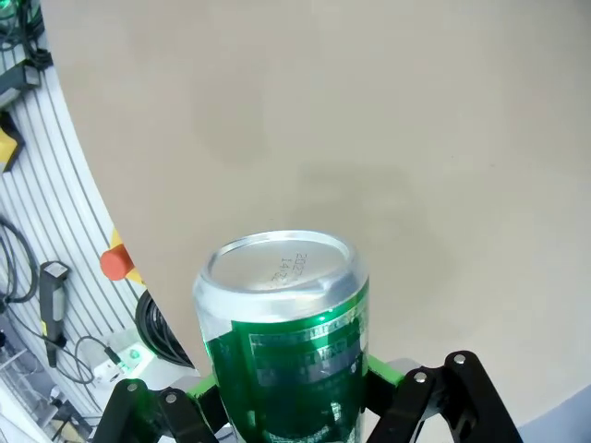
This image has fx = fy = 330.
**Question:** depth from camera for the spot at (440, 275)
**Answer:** 27.9 centimetres

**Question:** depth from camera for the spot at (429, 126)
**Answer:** 24.5 centimetres

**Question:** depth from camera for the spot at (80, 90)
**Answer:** 25.3 centimetres

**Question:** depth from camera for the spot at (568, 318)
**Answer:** 28.4 centimetres

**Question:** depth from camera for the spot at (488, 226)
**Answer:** 26.3 centimetres

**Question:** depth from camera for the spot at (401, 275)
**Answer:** 28.2 centimetres

